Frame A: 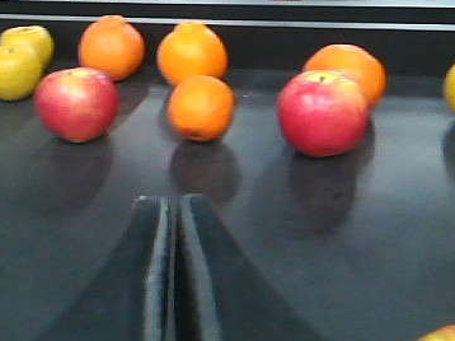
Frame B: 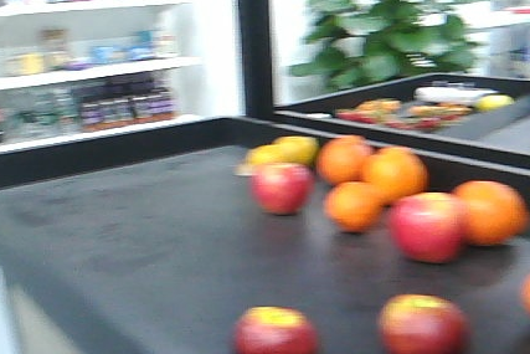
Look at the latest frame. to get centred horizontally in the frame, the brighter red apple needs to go left.
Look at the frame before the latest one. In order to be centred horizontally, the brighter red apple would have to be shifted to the right.
